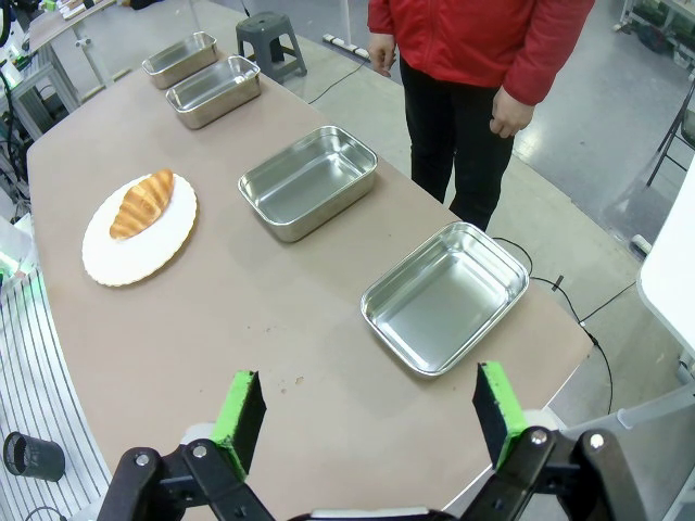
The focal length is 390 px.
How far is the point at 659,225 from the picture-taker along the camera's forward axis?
152.6cm

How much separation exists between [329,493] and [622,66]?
136.40 inches

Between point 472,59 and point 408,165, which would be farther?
point 408,165

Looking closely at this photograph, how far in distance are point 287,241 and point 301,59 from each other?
213.5 centimetres

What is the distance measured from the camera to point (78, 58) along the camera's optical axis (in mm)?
2965

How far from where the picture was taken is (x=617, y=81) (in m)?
2.159

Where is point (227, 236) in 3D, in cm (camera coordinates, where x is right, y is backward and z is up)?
(-18.0, -56.5, 4.9)

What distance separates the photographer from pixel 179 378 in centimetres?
45.8

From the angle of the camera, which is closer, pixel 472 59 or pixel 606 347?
pixel 472 59

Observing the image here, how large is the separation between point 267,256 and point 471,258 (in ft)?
0.913

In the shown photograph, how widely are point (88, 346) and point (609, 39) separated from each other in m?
4.068

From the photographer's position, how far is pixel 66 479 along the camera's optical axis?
1.664 feet

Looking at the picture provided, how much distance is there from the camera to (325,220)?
21.73 inches

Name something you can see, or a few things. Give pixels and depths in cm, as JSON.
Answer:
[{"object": "plate", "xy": [151, 249], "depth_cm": 55.5}, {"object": "bread", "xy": [142, 204], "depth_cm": 56.1}]

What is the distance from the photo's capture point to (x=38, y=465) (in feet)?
1.529

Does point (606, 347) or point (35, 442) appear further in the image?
point (606, 347)

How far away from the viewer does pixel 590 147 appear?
1.815 m

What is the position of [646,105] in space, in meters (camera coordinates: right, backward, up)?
(2.113, -2.020, 1.153)
